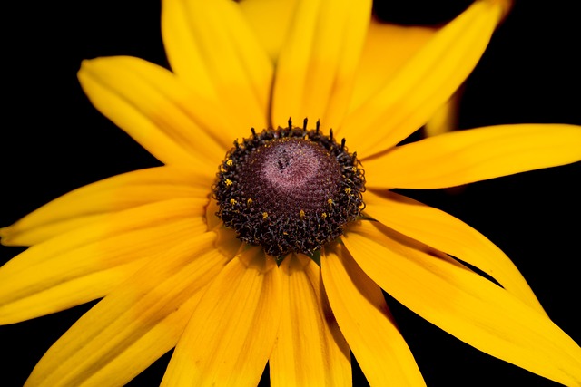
Question: need width of the flower disc florets
Reply in plain English.
Answer: 1.7 centimetres, roughly.

Question: What's the z-distance of the flower disc florets from the camera? Reply in plain English.
Answer: Estimated at 11.9 centimetres.

